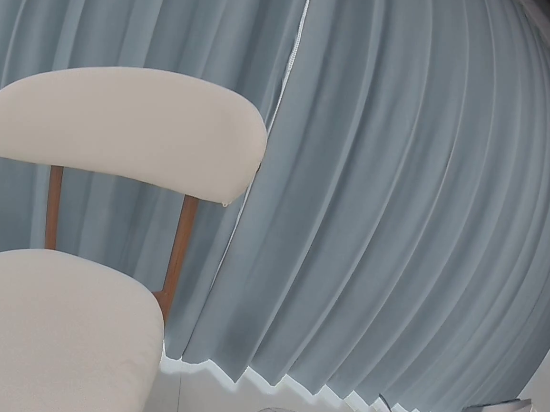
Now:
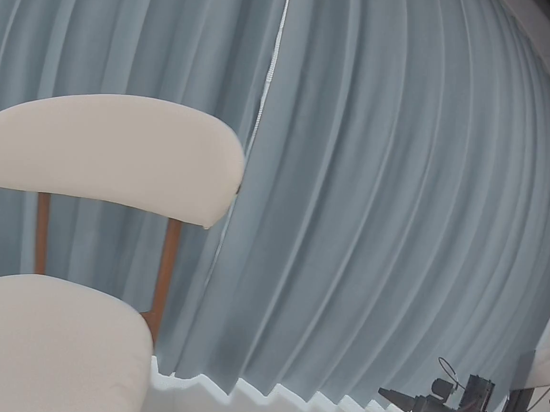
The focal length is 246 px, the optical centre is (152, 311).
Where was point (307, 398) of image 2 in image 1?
[314, 391]
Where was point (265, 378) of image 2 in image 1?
[273, 367]
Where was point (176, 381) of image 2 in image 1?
[184, 365]
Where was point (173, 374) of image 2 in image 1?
[181, 358]
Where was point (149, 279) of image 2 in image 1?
[161, 260]
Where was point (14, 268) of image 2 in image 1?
[23, 243]
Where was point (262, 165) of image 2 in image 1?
[282, 148]
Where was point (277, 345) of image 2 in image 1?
[287, 334]
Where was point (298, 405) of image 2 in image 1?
[304, 397]
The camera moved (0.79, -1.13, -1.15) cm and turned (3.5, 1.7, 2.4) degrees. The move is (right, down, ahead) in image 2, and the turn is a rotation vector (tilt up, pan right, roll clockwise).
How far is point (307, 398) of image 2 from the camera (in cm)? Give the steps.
Same point in image 1: (314, 391)
Lens distortion: too large to triangulate
Depth ≈ 91.2 cm
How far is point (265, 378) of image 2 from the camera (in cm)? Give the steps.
Same point in image 1: (273, 367)
Lens distortion: too large to triangulate
Depth ≈ 90.9 cm
